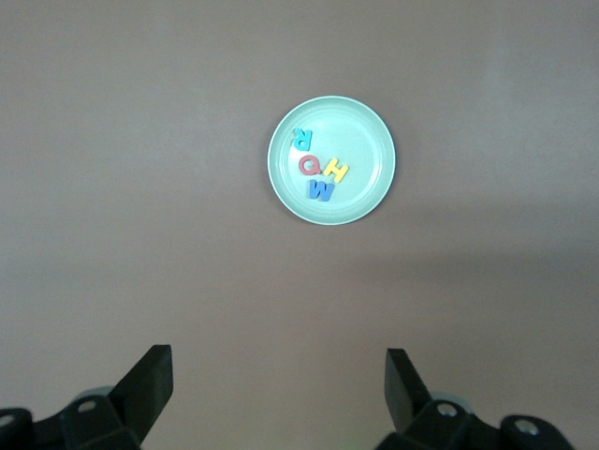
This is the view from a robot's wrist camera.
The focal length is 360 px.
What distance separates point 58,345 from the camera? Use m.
0.671m
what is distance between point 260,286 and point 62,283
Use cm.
36.3cm
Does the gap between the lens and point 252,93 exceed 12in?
yes
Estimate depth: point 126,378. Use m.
0.124m
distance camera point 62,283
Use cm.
65.2cm
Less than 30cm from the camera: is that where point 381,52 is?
no
